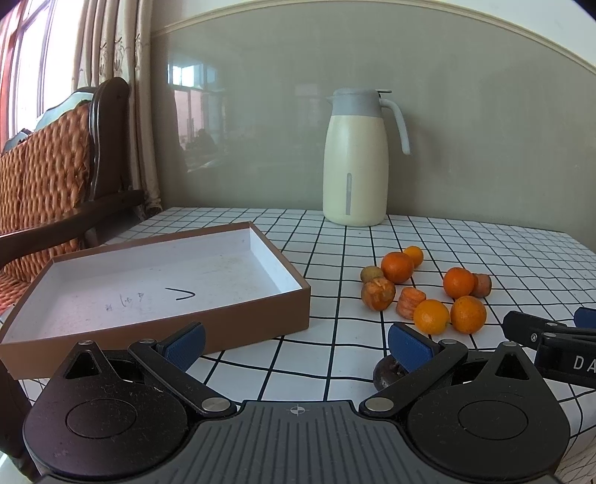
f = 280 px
Let me know the depth of the spot at pixel (326, 61). Answer in a sentence.
That's 0.530 m.
dist the spot at pixel (487, 154) to the spot at pixel (326, 61)? Tell me briefly.
About 0.449 m apart.
Depth to the spot at pixel (455, 93), please. Tell me briefly.
0.495 m from the camera.
Looking at this photo, what's the depth of the spot at pixel (104, 419)? Tell me briefly.
Maybe 0.045 m.
What's the range from the camera to the spot at pixel (107, 110)? Answer in a sentence.
The spot at pixel (107, 110) sits about 0.520 m away.
